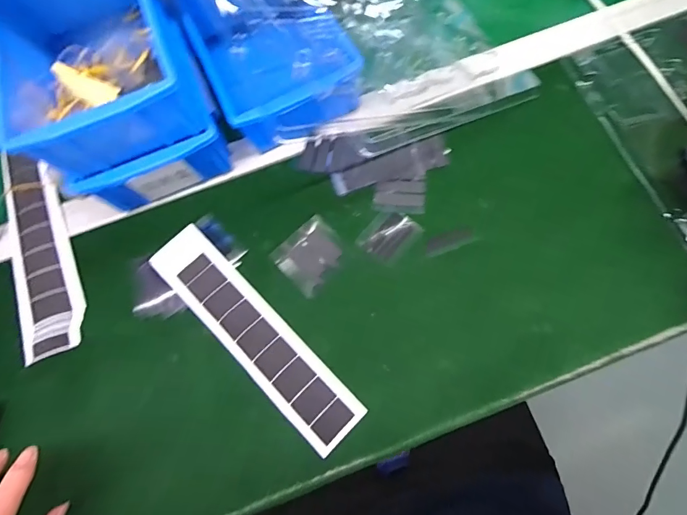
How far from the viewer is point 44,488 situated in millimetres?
347

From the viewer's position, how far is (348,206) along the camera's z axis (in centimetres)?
39.9

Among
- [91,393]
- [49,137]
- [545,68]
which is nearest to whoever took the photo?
[49,137]

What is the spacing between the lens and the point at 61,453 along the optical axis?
0.356m

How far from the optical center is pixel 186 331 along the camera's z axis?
14.98 inches

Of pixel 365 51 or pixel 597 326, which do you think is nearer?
pixel 597 326

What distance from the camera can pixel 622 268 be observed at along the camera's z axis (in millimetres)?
328

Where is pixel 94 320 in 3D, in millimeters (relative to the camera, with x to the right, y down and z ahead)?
(-233, 59, 401)

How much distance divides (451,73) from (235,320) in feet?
1.091

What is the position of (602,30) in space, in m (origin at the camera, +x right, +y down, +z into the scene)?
(0.291, -0.255, 0.417)

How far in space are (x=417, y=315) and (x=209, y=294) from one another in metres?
0.197

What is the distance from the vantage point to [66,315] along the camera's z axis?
402 mm

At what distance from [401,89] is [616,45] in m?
0.245

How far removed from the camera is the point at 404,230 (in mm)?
380

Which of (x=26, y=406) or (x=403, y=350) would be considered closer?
(x=403, y=350)

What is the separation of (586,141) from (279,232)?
1.058ft

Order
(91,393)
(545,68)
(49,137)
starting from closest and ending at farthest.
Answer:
(49,137) < (91,393) < (545,68)

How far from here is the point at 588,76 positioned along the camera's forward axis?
38.6 centimetres

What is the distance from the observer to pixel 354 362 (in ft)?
1.142

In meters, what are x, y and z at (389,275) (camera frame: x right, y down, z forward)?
(0.044, 0.017, 0.367)

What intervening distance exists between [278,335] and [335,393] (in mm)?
72

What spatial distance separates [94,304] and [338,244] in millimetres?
241

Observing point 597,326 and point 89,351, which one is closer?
point 597,326
